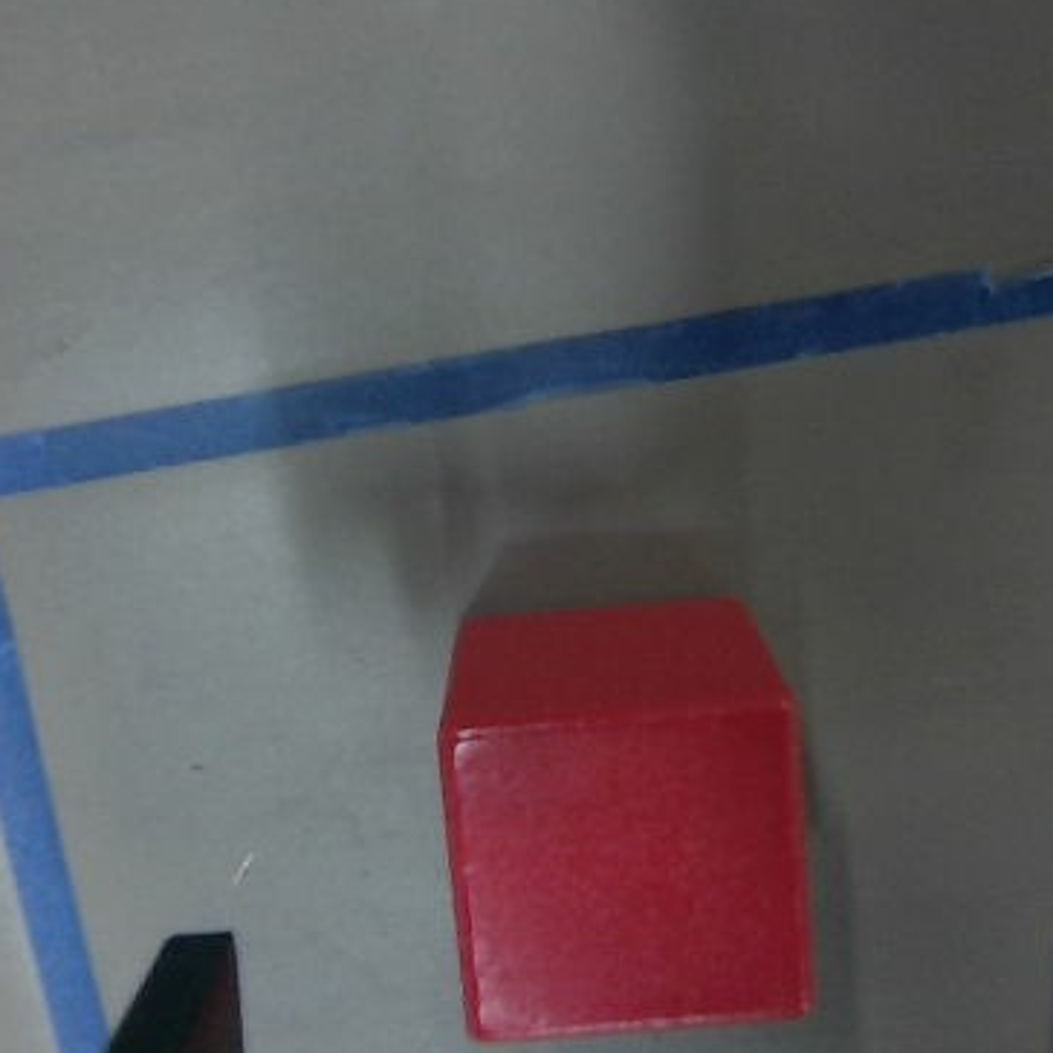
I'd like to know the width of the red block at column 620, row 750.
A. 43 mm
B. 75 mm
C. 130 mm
A.

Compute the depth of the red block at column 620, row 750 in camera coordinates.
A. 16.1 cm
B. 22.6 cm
A.

